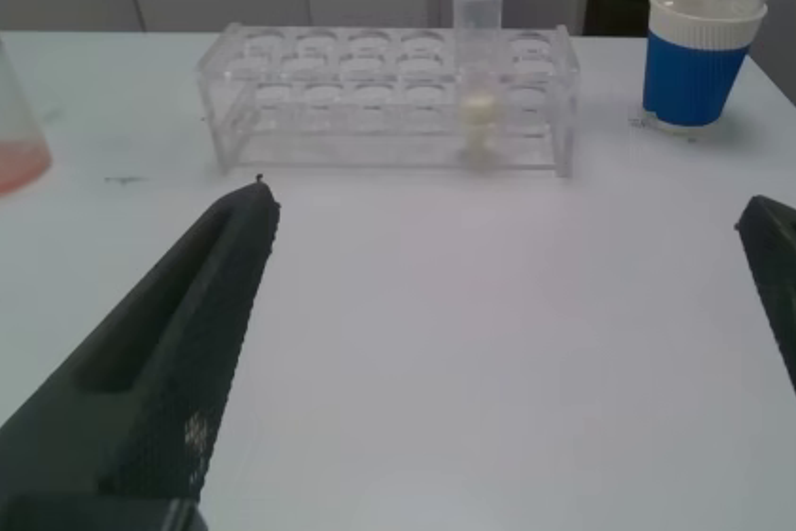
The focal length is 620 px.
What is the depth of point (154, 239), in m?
0.362
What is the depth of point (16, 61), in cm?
54.7
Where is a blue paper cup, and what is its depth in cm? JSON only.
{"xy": [698, 78], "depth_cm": 42.4}
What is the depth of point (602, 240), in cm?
36.3
